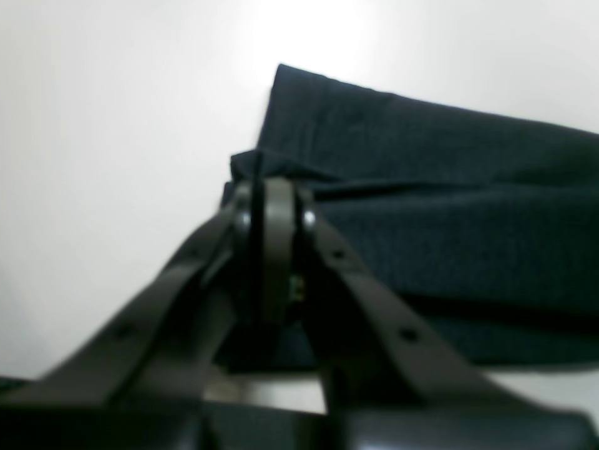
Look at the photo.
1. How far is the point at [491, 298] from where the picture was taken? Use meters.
0.166 meters
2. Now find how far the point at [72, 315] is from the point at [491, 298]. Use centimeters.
19.2 centimeters
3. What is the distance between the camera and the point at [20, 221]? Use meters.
0.140 meters
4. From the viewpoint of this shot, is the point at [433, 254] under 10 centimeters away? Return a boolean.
False
